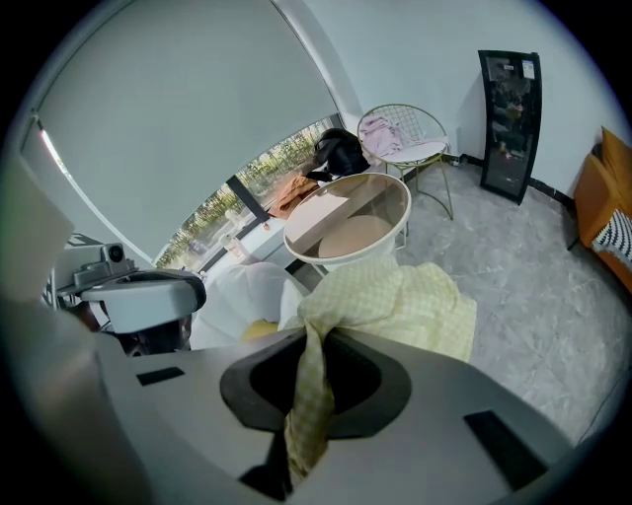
Which one is less deep in the scene, the spot at pixel column 224, row 317 or the spot at pixel column 199, row 249?

spot at pixel column 224, row 317

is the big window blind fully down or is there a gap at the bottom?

It's mostly down, with a gap at the bottom showing greenery outside.

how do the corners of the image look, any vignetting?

Yes, dark fisheye corners

Tell me: the point at pixel column 326, row 259 or the spot at pixel column 198, row 266, which is nearer the camera?

point at pixel column 326, row 259

What's the straight distance from the spot at pixel column 352, row 151 over to the point at pixel column 326, row 259? (Unit: centimetres) Number only.

76.2

Checking: how far is the spot at pixel column 352, row 151 from my camera right now? (Unit: centimetres) Number only.

81.8

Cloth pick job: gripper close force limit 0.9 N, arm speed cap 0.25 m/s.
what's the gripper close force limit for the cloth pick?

The gripper close force limit is 0.9 N.

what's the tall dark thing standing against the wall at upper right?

Black glass-fronted cabinet

